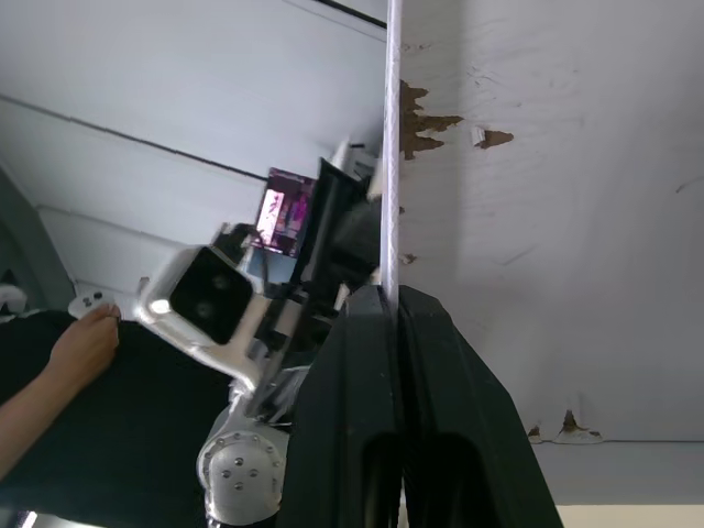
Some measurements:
Compute the depth of point 470,263 in camera coordinates.
[A] 9.0 in [B] 4.4 in
B
What's the distance to point 576,205 from the camera position?
[A] 2.3 in [B] 4.4 in
B
Checking: how far is point 576,205 from point 550,262?
[A] 3.5 in [B] 0.7 in [C] 2.0 in [D] 1.1 in
B
Depth estimate for point 391,230, please.
[A] 1.9 in [B] 3.7 in
B
So how far is point 448,365 from point 391,230?
[A] 1.4 in [B] 2.5 in [C] 8.6 in [D] 4.7 in
A
I want to know how far point 607,52 is from the camera.
[A] 7.4 in [B] 2.7 in [C] 4.5 in
C
Which one is farther, camera-wise: point 550,262 or point 448,365?
[A] point 550,262 [B] point 448,365
A
